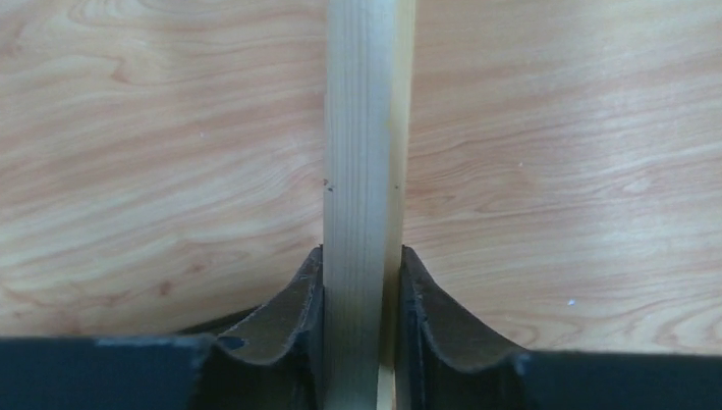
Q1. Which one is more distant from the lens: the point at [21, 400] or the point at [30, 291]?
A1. The point at [30, 291]

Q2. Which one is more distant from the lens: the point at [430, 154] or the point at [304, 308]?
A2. The point at [430, 154]

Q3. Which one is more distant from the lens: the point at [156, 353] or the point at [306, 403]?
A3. The point at [306, 403]

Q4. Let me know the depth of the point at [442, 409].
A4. 6.4 cm

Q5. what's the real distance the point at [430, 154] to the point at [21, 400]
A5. 15.4 cm

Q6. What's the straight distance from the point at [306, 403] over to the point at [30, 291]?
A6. 21.9 cm

